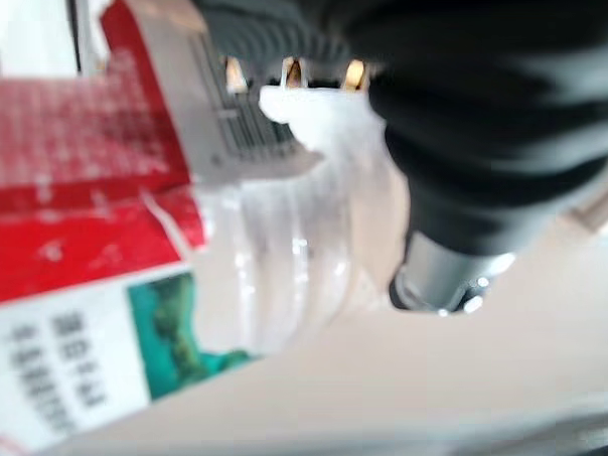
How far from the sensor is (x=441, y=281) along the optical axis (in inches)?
3.28

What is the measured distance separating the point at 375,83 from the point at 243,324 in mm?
63

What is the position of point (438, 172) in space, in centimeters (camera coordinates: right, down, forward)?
(2.7, -1.1, 6.4)

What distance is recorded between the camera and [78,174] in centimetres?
6.2

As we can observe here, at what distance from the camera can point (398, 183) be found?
10.0 centimetres

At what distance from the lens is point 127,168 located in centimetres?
6.6

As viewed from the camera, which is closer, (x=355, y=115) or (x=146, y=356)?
(x=146, y=356)

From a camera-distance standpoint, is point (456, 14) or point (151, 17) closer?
point (456, 14)

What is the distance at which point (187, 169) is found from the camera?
71 mm

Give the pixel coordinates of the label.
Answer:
[76, 242]

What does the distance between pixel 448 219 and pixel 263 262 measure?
4.3cm

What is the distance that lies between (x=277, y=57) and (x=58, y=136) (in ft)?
0.200

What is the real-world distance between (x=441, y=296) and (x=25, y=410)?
98 millimetres

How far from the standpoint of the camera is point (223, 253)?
0.071 m

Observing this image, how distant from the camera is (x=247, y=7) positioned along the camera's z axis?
77 millimetres

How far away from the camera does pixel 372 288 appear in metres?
0.098

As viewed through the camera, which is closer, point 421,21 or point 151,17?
point 421,21

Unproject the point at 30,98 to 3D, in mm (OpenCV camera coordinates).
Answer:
(-56, -27, 67)
